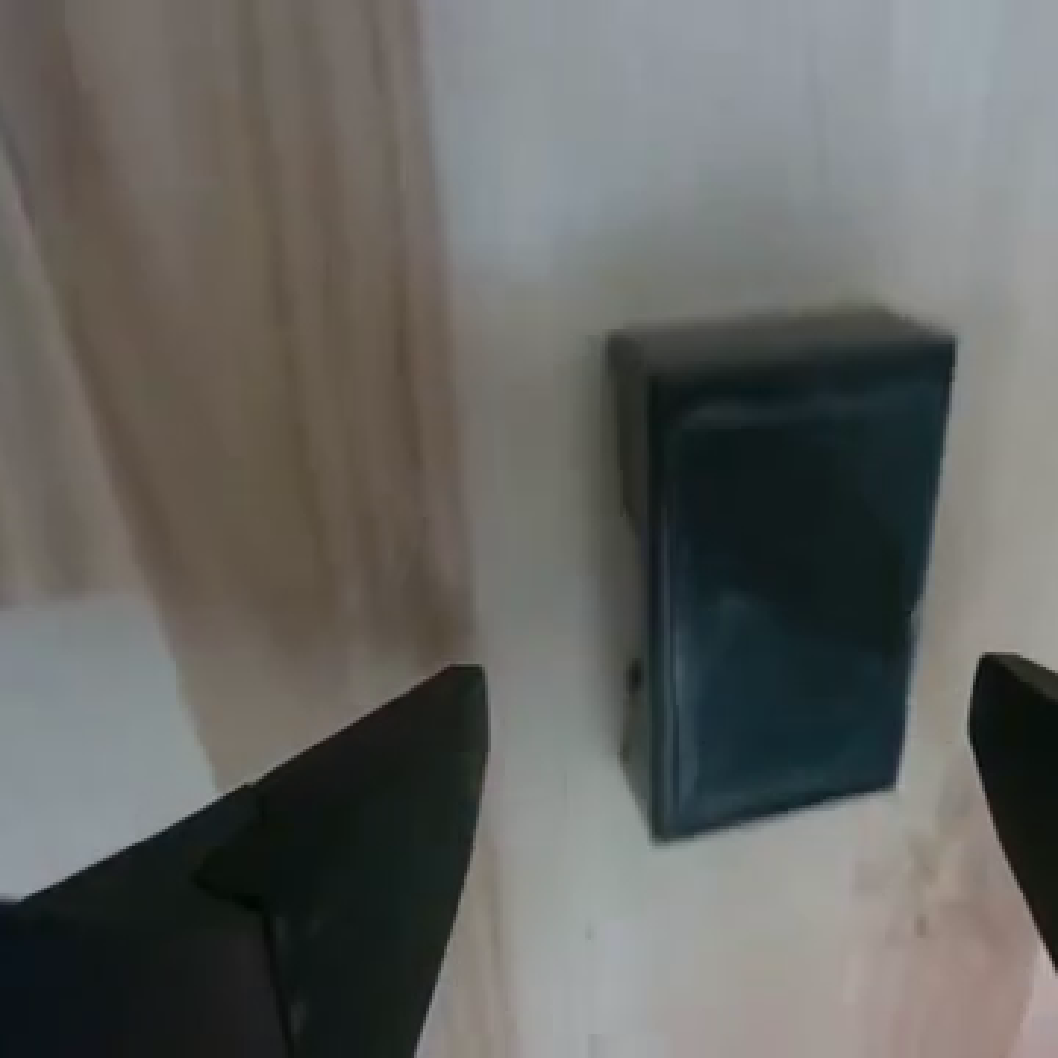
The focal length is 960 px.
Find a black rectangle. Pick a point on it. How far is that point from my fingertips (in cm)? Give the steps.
Where the fingertips would meet: pixel (741, 705), depth ≈ 11.0 cm
Black rectangle: pixel (780, 574), depth ≈ 10.7 cm
Forward = object depth − fingertip depth = 10.7 − 11.0 = -0.3 cm
Right of the fingertips ≈ 0.4 cm
Down from the fingertips ≈ -1.5 cm
Straight-line distance = √(forward² + right² + down²) = √((-0.3)² + 0.4² + (-1.5)²) = 1.6 cm
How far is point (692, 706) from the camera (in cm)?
11.1
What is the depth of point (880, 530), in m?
0.108
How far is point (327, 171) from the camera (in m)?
0.093
